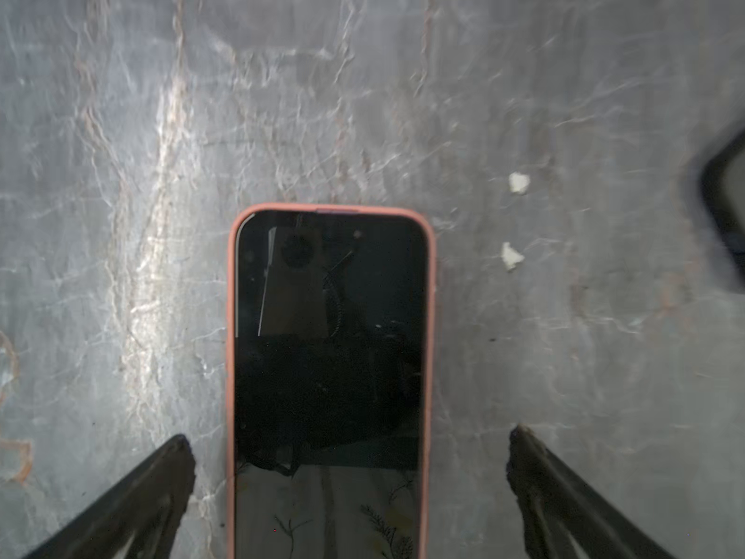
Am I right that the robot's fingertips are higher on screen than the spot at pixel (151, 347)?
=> No.
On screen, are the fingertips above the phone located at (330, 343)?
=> No.
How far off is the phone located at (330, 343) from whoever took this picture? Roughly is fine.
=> Roughly 0.12 m from the viewpoint.
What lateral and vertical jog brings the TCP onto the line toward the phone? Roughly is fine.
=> You'd go 0.01 m to the left and 0.01 m up.
